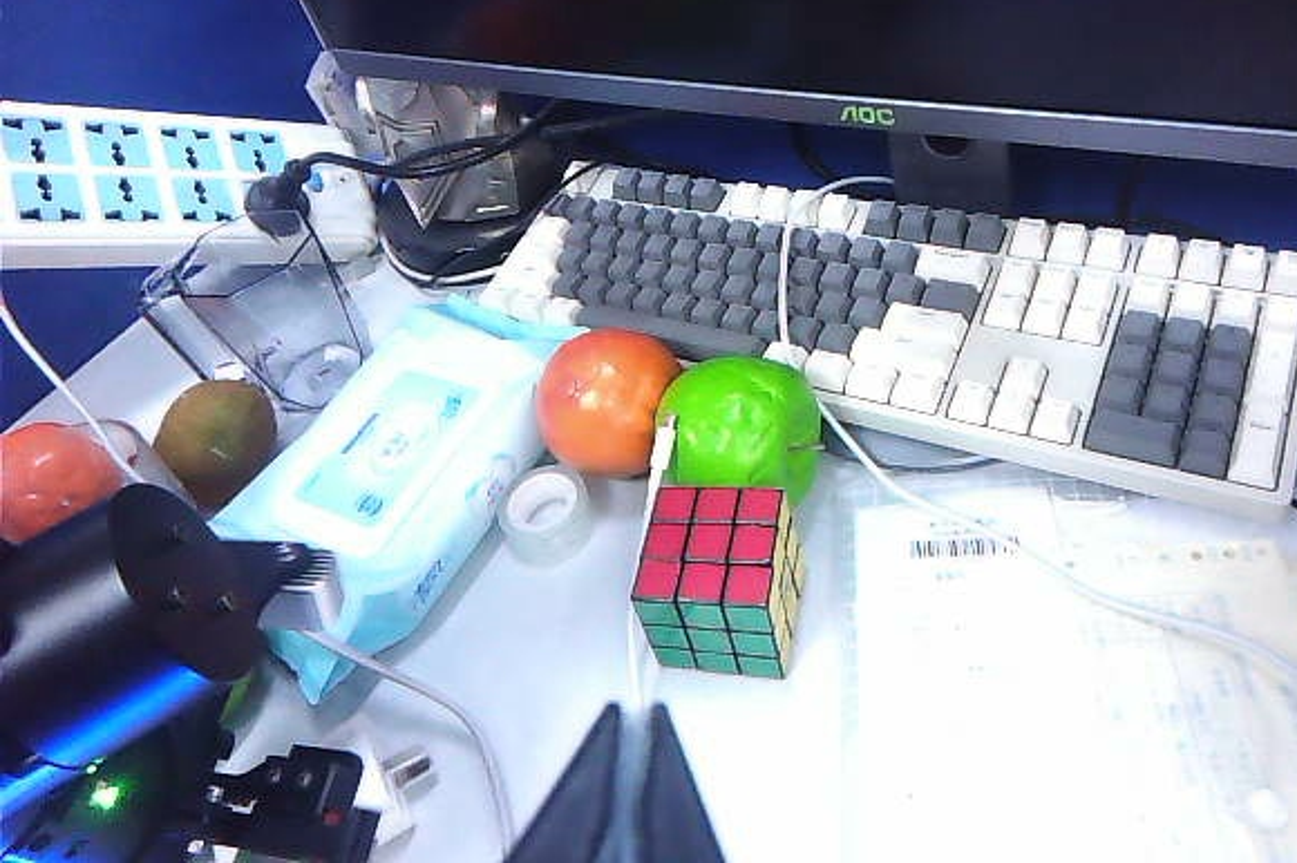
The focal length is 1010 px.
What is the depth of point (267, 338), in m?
0.597
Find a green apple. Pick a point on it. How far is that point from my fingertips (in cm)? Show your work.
Where the fingertips would meet: pixel (633, 719), depth ≈ 9.6 cm
Green apple: pixel (748, 416), depth ≈ 45.5 cm
Forward = object depth − fingertip depth = 45.5 − 9.6 = 35.9 cm
Right of the fingertips ≈ 1.8 cm
Down from the fingertips ≈ 0.5 cm
Straight-line distance = √(forward² + right² + down²) = √(35.9² + 1.8² + 0.5²) = 35.9 cm
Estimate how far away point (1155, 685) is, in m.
0.395
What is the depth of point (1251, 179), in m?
0.518
